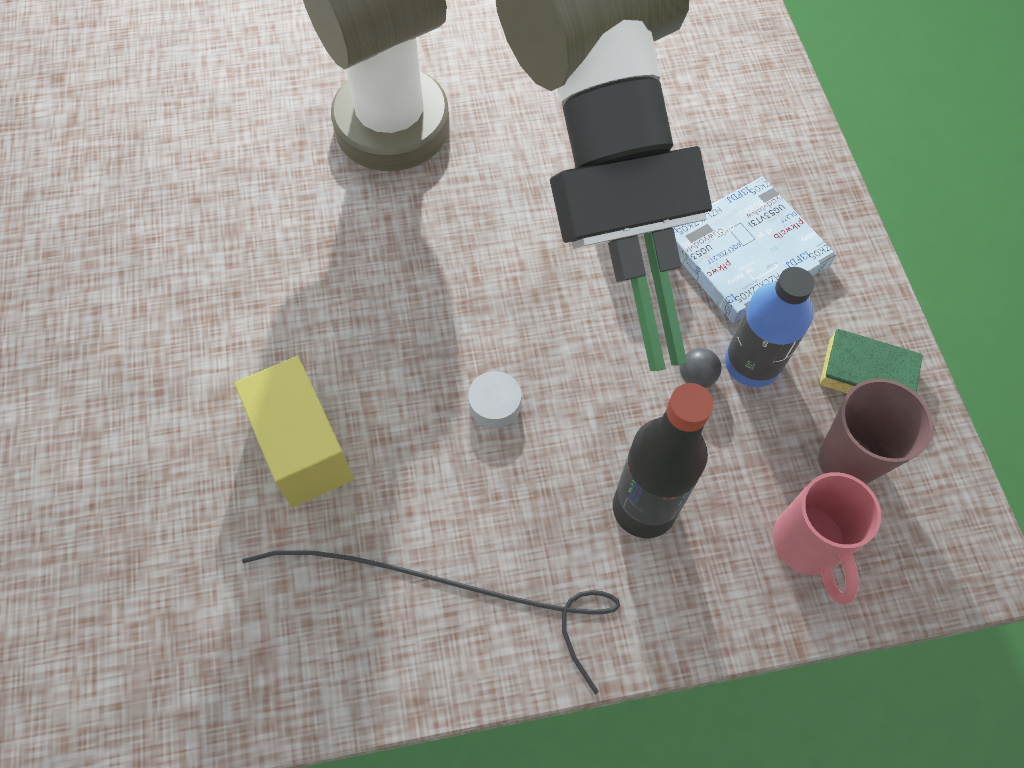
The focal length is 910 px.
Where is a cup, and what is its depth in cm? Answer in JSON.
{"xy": [877, 429], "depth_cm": 84.2}
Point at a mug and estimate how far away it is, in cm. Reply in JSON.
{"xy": [834, 519], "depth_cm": 83.1}
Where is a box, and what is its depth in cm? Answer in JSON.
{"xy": [748, 246], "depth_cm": 94.3}
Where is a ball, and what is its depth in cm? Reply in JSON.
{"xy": [701, 367], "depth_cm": 86.3}
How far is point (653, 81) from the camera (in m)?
0.654
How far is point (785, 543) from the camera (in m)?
0.799
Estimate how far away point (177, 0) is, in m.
1.120
